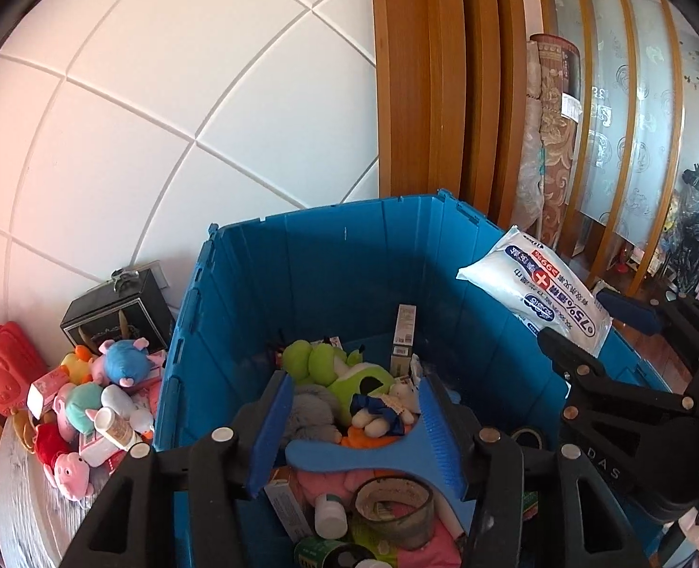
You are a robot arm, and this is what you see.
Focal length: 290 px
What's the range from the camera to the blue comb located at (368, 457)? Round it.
Looking through the camera, the blue comb located at (368, 457) is about 28 cm away.
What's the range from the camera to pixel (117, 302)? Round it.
Looking through the camera, pixel (117, 302) is about 48 cm away.
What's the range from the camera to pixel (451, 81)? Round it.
Looking through the camera, pixel (451, 81) is about 53 cm away.
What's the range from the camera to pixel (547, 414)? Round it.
Looking through the camera, pixel (547, 414) is about 26 cm away.
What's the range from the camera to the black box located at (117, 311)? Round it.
Looking through the camera, the black box located at (117, 311) is about 48 cm away.
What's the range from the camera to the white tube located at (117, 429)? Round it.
Looking through the camera, the white tube located at (117, 429) is about 32 cm away.
